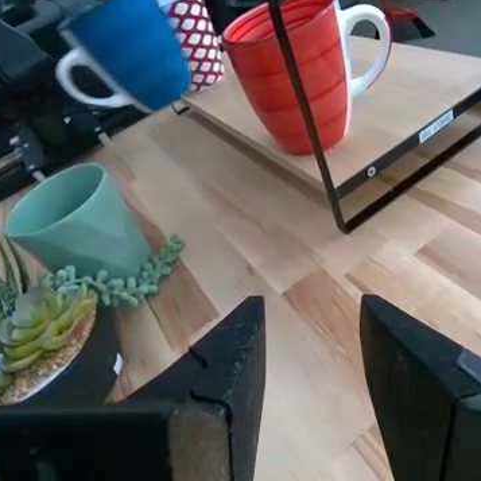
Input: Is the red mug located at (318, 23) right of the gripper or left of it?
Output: right
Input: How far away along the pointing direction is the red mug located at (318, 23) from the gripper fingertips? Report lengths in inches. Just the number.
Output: 8.8
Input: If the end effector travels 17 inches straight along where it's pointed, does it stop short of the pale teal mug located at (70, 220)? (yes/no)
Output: No
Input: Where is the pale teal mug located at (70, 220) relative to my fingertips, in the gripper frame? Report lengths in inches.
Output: left: 6.3, down: 1.7, forward: 8.0
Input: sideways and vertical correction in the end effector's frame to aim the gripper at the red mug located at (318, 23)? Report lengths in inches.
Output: right: 0.7, up: 3.5
